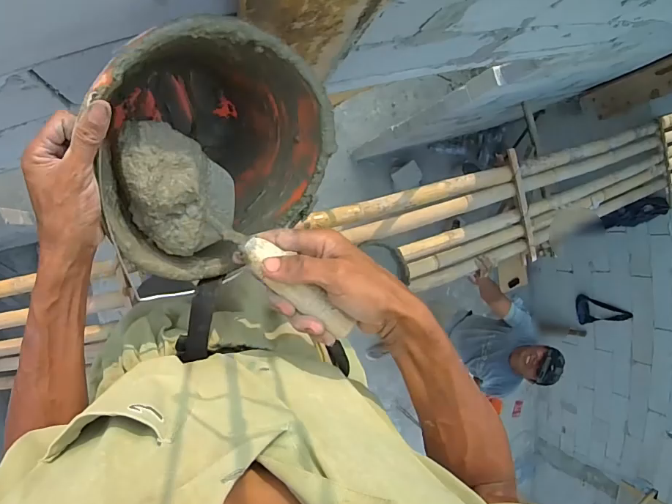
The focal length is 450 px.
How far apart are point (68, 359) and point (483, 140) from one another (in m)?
3.41

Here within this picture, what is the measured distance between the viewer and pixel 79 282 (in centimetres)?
33.4

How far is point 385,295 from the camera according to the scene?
37.0 cm

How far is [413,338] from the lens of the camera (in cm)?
39.4

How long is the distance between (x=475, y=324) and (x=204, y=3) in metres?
2.18

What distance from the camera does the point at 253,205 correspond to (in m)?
0.48

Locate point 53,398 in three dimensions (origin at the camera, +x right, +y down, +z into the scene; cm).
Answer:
(-23.8, 13.9, 32.8)

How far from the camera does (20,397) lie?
31.5 centimetres

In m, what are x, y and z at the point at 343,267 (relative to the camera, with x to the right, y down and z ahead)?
(0.006, 0.012, 0.363)

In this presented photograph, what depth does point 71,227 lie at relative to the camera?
1.002 feet

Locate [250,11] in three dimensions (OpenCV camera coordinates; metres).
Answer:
(-0.076, -0.241, 0.402)

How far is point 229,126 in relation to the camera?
1.702ft

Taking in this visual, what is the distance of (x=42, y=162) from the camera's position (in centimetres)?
29.3

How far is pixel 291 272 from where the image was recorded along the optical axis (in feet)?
1.20
